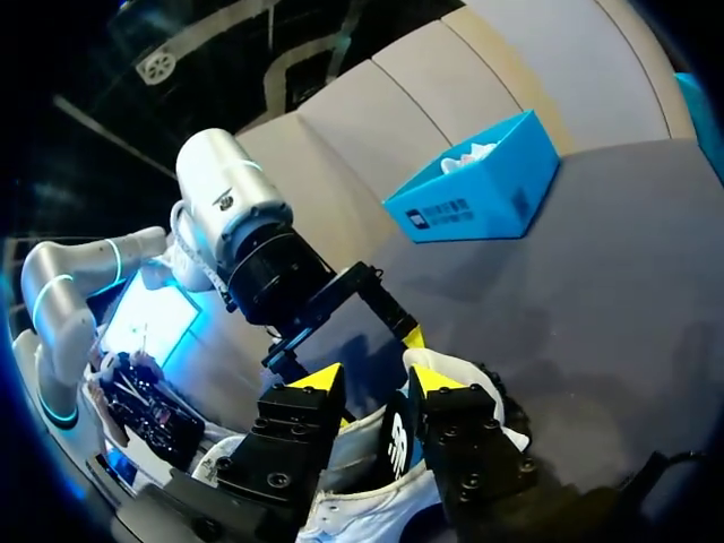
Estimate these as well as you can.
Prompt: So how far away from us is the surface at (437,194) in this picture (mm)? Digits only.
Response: 420

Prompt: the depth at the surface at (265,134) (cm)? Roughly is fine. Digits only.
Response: 138

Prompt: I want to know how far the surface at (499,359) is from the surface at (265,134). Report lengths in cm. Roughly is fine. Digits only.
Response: 189

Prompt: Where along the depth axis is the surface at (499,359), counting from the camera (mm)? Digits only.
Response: 216

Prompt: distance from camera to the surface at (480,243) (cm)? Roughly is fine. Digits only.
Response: 41

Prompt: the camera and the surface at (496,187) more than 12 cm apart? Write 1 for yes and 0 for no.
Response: 1

